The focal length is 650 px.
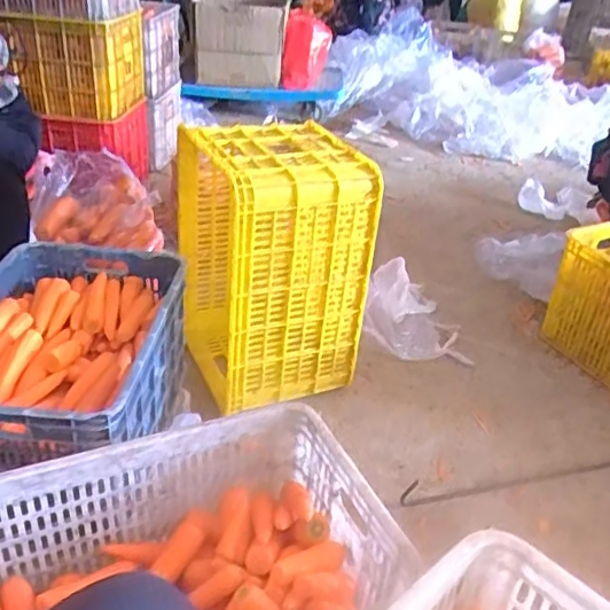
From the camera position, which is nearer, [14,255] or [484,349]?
[14,255]

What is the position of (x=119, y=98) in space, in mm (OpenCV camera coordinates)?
(-671, -750, 2362)

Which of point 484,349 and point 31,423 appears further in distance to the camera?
point 484,349

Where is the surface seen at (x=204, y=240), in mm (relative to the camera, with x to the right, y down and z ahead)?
(-243, -157, 1579)

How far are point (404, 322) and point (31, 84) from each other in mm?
1378

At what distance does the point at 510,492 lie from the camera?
1295mm

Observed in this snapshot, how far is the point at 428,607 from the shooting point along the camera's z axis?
2.293 feet

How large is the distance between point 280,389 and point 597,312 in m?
0.831

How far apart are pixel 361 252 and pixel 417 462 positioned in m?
0.444

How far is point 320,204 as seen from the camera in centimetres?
121.3

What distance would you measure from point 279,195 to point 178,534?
58.7 centimetres

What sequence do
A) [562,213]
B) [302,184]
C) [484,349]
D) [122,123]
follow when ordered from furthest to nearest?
[562,213], [122,123], [484,349], [302,184]

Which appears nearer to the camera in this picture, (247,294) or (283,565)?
(283,565)

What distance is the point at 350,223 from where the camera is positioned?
1.279 metres

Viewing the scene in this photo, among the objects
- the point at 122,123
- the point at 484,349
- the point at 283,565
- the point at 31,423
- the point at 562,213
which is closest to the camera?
the point at 283,565

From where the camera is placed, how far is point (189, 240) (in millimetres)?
1558

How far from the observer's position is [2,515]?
0.850 meters

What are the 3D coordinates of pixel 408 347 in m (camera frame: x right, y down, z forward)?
(0.271, 0.112, 1.699)

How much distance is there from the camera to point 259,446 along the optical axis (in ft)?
3.303

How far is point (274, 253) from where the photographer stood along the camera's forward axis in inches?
48.34

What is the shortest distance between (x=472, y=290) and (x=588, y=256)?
0.387 meters

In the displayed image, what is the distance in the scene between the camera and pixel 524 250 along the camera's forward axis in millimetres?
2005

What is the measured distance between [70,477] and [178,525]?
20.5 centimetres
